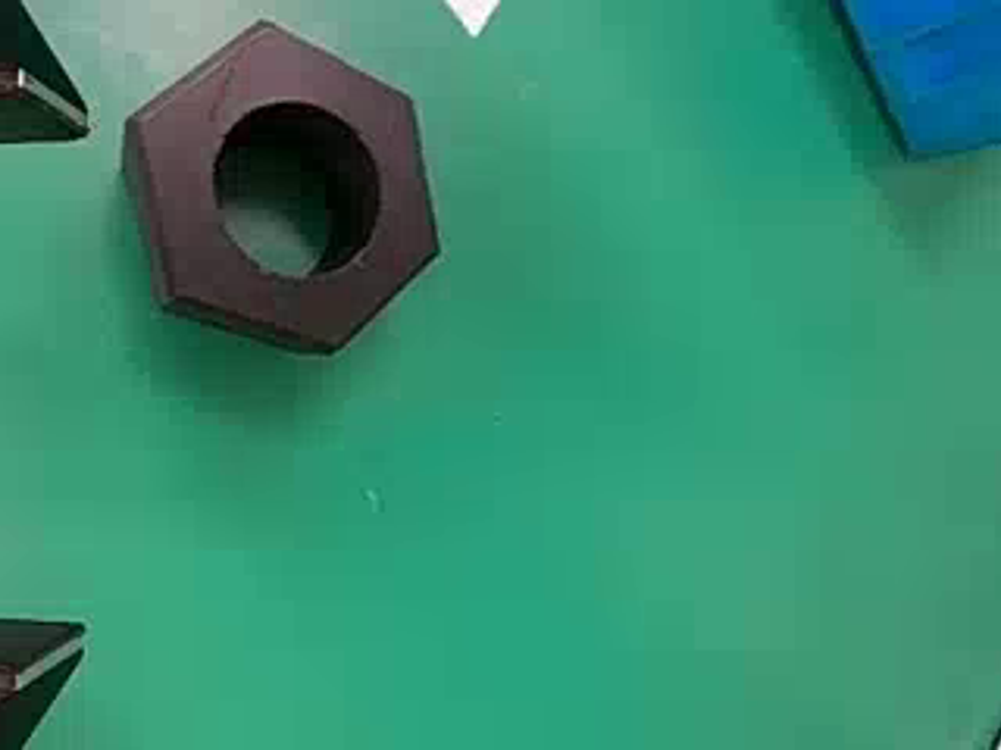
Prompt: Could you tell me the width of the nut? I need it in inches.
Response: 4

